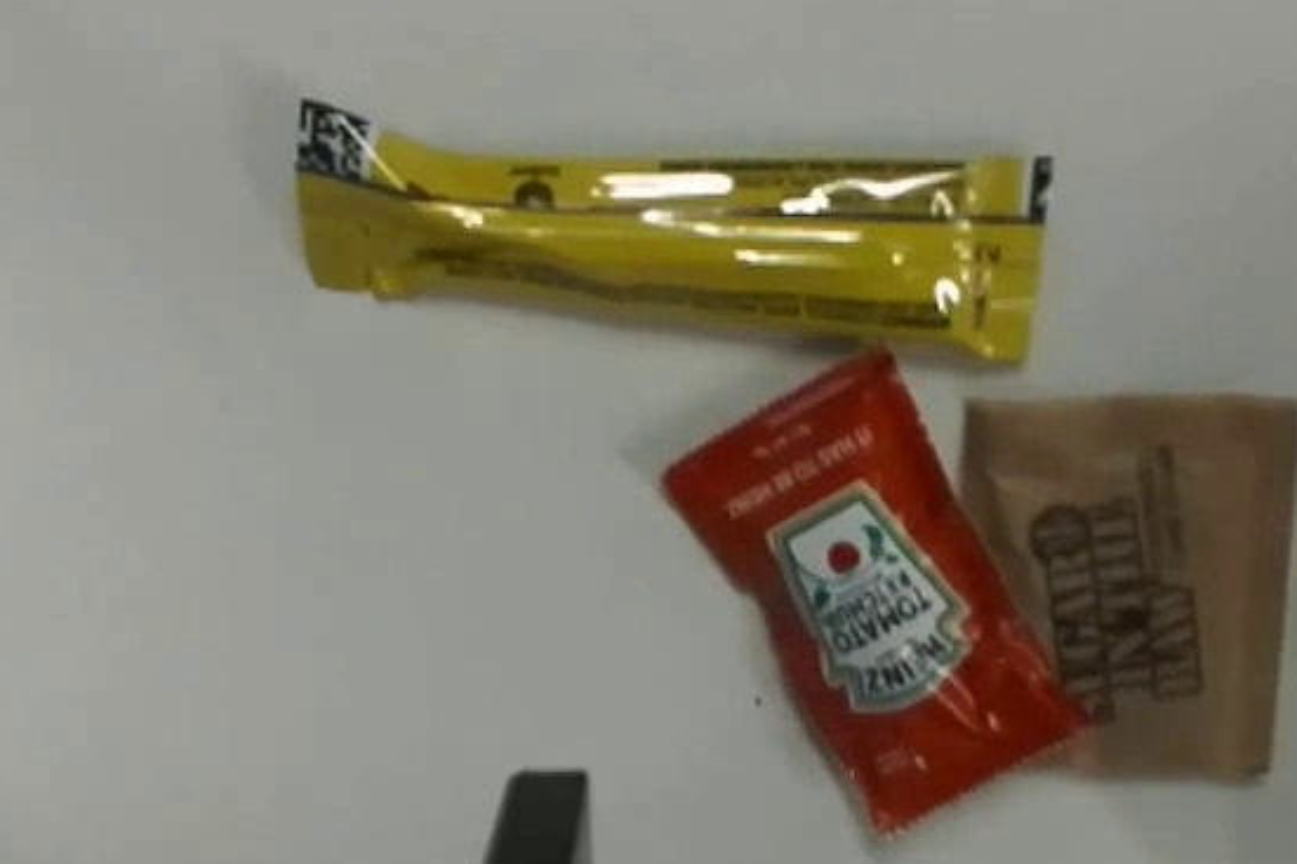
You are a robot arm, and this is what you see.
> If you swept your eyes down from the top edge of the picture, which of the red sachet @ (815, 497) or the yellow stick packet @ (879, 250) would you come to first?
The yellow stick packet.
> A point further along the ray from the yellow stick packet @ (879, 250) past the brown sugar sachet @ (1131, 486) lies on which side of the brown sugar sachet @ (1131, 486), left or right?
Right.
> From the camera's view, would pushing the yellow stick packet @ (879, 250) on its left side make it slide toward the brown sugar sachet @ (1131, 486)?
Yes.
